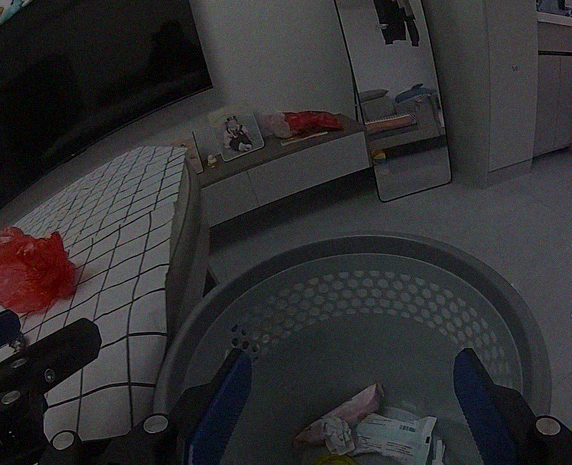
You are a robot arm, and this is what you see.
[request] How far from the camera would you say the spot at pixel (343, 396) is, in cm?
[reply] 38.6 centimetres
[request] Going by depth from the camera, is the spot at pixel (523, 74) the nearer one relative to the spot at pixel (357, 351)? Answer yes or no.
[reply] No
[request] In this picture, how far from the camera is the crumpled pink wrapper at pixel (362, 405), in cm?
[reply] 36.9 centimetres
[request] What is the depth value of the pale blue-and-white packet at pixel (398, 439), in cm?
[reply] 32.6 centimetres
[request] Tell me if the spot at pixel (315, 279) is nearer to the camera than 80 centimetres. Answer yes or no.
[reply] Yes
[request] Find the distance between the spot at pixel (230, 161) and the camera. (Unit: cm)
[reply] 149.6 centimetres
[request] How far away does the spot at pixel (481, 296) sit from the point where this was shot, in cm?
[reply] 22.0 centimetres
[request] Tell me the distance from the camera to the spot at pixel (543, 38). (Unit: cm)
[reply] 115.3 centimetres
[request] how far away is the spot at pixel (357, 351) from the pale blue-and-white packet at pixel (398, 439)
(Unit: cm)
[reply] 11.9 centimetres
